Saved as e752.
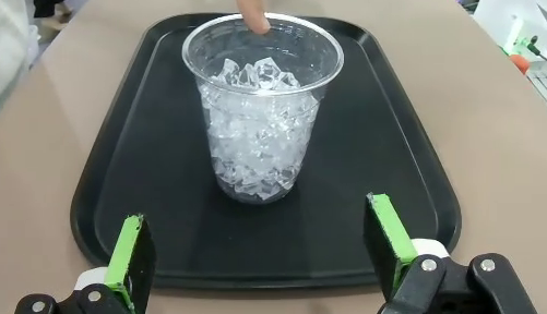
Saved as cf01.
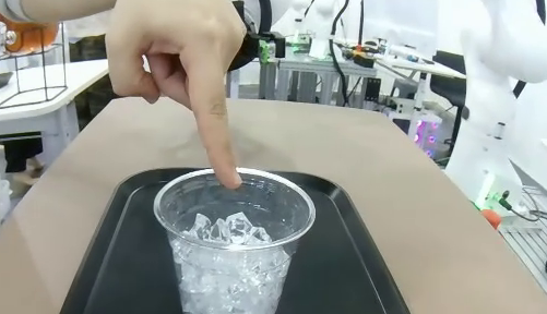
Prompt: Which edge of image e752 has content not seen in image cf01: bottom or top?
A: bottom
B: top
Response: A

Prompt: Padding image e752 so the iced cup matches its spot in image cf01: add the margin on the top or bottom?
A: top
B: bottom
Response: A

